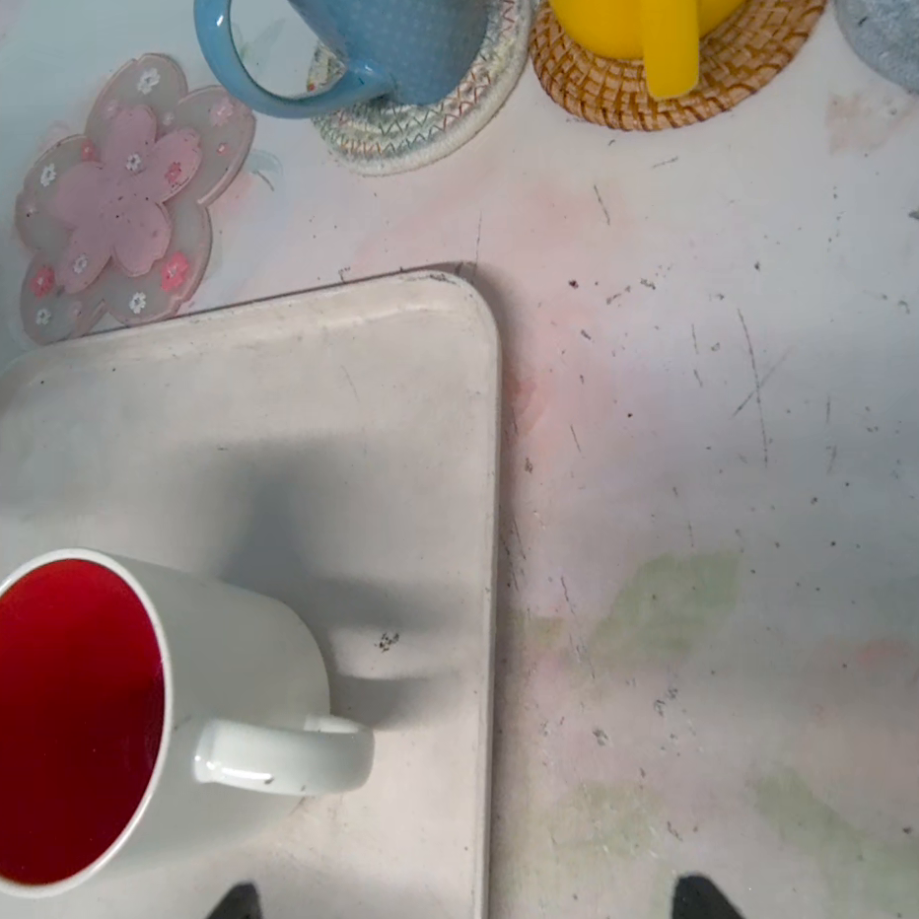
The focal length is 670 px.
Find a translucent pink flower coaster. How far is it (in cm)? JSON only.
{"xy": [118, 192], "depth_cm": 34.8}
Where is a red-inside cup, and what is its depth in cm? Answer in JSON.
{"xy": [59, 685], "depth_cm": 21.4}
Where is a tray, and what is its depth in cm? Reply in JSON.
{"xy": [269, 443], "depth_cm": 27.5}
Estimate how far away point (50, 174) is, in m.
0.373
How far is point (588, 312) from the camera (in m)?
0.240
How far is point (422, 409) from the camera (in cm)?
25.3
